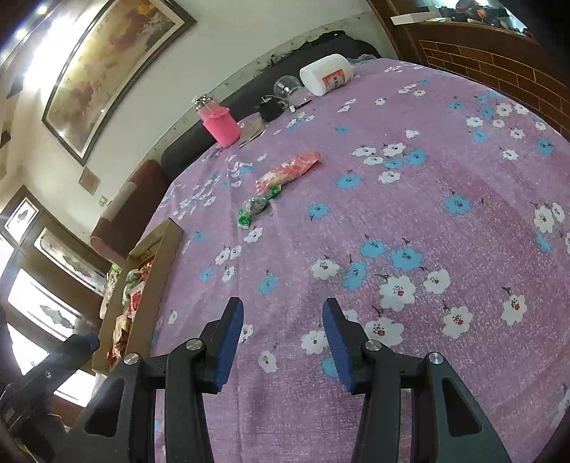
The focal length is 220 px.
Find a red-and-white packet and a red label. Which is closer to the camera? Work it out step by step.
Red-and-white packet: pixel (291, 169), depth ≈ 26.5 cm
Red label: pixel (333, 81), depth ≈ 38.8 cm
Depths: 26.5 < 38.8
Answer: red-and-white packet
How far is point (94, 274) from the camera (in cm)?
234.2
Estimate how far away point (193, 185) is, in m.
0.539
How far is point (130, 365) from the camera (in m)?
0.058
